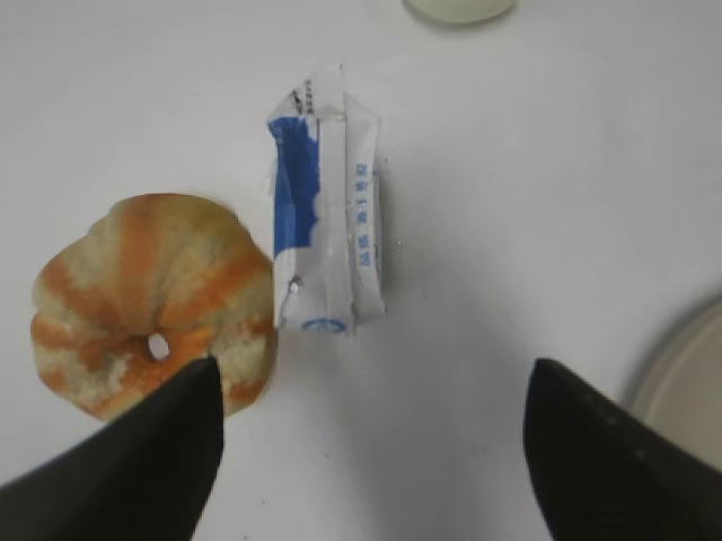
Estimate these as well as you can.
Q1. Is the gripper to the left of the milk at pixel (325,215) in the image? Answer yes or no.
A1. no

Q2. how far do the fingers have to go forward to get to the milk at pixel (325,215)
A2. about 50 mm

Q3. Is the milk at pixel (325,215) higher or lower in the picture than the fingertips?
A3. higher

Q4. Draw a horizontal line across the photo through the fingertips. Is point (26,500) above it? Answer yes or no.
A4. no

